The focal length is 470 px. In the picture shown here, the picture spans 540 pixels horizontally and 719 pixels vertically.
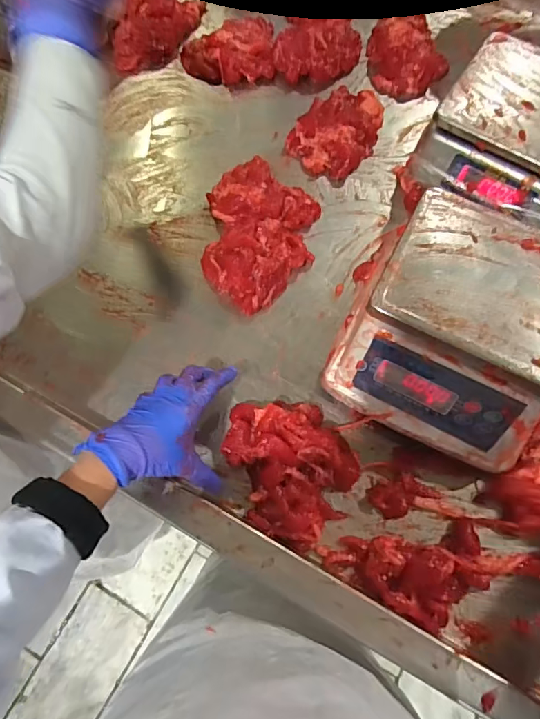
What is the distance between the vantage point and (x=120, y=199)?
0.688 metres

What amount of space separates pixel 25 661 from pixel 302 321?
1.199 metres

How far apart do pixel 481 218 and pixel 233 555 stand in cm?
44.4

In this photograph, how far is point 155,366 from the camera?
0.597m

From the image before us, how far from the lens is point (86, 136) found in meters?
0.403

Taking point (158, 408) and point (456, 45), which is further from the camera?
point (456, 45)

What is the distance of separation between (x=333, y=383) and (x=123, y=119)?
21.94 inches

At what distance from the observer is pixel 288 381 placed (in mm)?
583

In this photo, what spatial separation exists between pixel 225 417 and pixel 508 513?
0.344m

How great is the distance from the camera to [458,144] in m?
0.619

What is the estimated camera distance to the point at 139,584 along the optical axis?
125.7 centimetres

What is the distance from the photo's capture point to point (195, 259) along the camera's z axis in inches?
26.02

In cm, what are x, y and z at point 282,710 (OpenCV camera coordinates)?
(0.7, 20.6, 27.4)

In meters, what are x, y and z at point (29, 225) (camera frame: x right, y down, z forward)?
(-0.179, -0.100, 0.348)

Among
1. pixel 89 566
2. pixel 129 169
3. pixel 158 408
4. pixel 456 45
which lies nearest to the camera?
pixel 158 408

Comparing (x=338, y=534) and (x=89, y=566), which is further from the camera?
(x=89, y=566)

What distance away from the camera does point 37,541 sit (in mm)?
350

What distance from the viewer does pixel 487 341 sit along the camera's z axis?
44.9 cm

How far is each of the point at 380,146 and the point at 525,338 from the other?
42.8 centimetres

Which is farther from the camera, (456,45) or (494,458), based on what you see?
(456,45)

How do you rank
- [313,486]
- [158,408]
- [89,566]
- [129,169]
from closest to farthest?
[158,408] → [313,486] → [129,169] → [89,566]

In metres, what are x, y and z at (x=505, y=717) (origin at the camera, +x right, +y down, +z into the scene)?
(0.217, 0.330, 0.431)

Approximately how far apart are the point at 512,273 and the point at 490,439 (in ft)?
0.578
